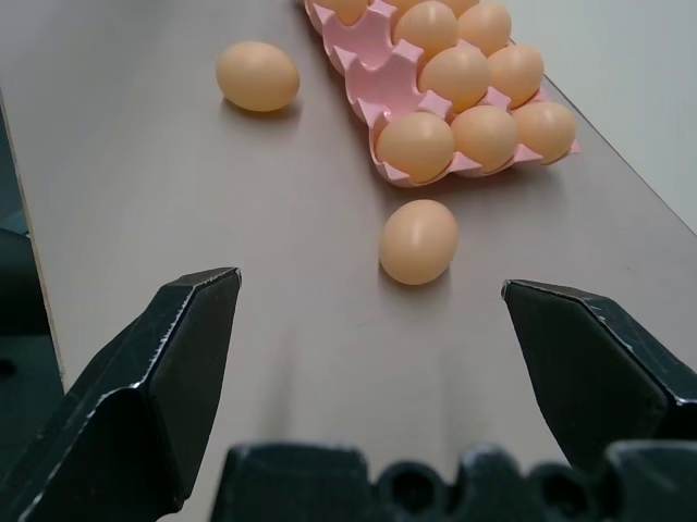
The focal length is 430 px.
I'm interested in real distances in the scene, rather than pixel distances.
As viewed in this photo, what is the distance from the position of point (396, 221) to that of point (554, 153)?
122 millimetres

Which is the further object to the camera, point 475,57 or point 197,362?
point 475,57

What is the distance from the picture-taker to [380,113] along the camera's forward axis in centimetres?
24.9

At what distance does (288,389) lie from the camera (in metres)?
0.19

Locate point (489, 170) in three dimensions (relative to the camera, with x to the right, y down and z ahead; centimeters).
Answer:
(8.6, -5.3, 25.4)

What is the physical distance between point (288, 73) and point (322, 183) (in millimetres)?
71

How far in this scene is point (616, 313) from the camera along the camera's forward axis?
71 mm

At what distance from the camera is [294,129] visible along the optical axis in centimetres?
27.9

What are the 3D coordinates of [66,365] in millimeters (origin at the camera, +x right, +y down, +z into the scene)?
(-116, 45, 178)

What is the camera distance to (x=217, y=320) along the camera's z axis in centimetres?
8.5

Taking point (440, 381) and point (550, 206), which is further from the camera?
point (550, 206)

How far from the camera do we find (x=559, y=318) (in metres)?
0.08

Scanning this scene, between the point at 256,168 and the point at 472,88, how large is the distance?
14.3 cm

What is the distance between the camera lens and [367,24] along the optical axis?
29.6 centimetres

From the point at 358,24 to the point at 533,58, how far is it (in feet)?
0.39

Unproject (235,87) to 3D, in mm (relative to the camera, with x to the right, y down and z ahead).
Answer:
(-63, -101, 251)

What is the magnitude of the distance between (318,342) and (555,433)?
0.13 m

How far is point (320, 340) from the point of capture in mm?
205

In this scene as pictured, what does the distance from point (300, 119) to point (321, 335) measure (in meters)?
0.15

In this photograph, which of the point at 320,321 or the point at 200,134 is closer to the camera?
the point at 320,321

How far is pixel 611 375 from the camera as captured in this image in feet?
0.22

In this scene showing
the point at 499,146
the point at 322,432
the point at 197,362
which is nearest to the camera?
the point at 197,362

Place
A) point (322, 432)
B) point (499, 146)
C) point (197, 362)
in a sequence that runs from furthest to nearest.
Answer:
point (499, 146)
point (322, 432)
point (197, 362)
